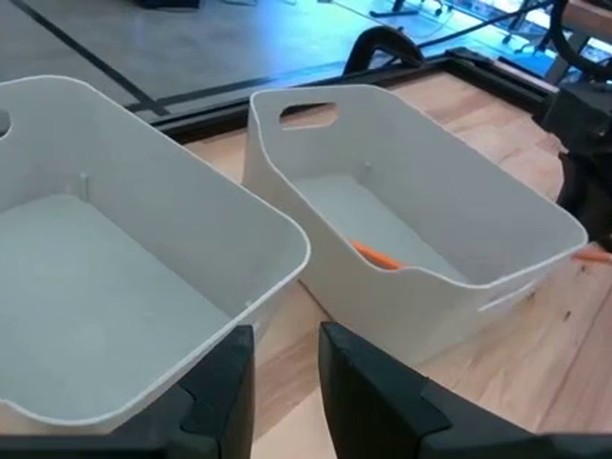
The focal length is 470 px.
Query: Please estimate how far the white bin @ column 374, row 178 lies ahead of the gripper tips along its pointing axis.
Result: About 30.0 centimetres.
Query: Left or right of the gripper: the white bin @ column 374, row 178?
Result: Right, judging by the image.
